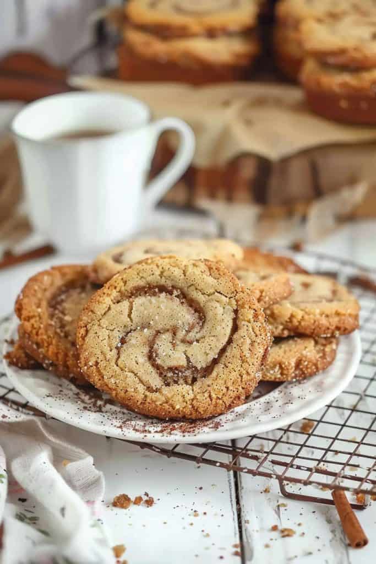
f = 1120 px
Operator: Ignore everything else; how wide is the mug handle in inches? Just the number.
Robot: 1.4
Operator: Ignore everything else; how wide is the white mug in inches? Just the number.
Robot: 4.4
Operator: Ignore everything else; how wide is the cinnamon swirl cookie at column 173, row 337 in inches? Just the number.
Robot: 3.4
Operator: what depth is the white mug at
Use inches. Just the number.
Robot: 27.0
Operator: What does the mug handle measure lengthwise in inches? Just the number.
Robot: 2.4
